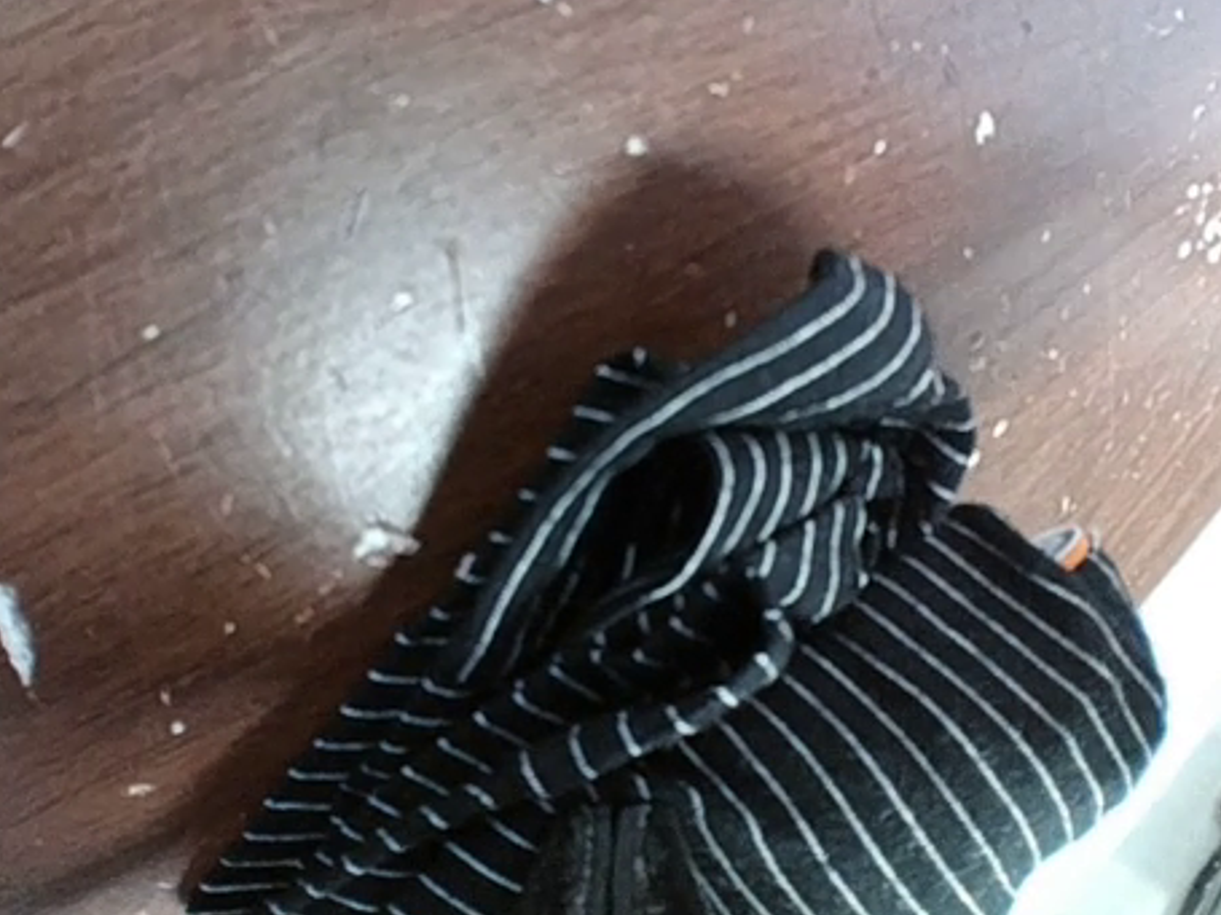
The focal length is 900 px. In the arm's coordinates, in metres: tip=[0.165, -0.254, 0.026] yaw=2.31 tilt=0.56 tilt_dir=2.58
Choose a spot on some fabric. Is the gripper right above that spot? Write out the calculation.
Fabric: at (747, 720)
Spot straight below the gripper: (521, 739)
Offset right in the image: about 0.016 m
Offset up in the image: about 0.013 m
Image right, in the arm's axes = (cos(yaw), sin(yaw)) = (cos(2.31), sin(2.31)) = (-0.674, 0.739)
Image up, in the arm's axes = (-sin(yaw), cos(yaw)) = (-0.739, -0.674)
Move = offset right * image right + offset up * image up = 0.016 * (-0.674, 0.739) + 0.013 * (-0.739, -0.674) = (-0.020, 0.003) m
New position = tip + move = (0.165, -0.254) + (-0.020, 0.003) = (0.145, -0.251) m
Length of the move = sqrt((-0.020)^2 + 0.003^2) = 0.02022 m
Lined up (within 0.02 m)? 0.02022 >= 0.02, so no
